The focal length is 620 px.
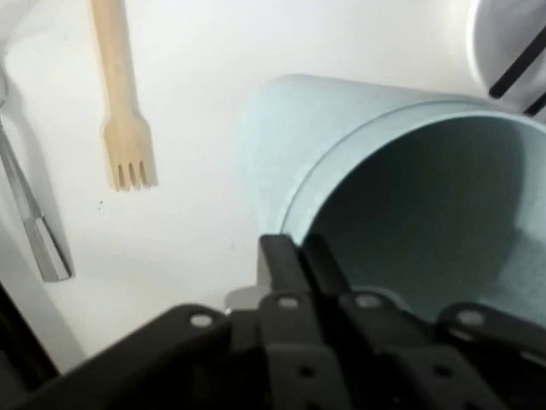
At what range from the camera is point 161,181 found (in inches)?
16.05

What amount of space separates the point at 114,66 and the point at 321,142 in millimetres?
216

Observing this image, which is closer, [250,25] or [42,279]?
[250,25]

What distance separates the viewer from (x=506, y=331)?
12.4 cm

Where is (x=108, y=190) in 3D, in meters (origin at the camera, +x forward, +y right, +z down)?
(0.401, -0.109, -0.010)

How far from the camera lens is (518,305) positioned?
204 mm

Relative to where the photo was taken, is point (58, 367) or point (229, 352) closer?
point (229, 352)

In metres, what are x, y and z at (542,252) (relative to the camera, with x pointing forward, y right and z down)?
(0.203, 0.080, 0.014)

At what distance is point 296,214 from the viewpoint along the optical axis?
17.1 centimetres

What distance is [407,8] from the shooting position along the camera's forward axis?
392mm

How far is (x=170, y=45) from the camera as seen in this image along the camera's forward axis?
14.42 inches

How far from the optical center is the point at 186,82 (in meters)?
0.380

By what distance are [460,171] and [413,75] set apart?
204 millimetres

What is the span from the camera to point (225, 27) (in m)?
0.369

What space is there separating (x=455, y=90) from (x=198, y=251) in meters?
0.203

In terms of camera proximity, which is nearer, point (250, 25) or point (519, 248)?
point (519, 248)

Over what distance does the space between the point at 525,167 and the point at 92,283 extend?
0.315 metres

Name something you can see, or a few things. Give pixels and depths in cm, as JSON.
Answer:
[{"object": "inner cup", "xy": [448, 191], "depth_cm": 23.3}]
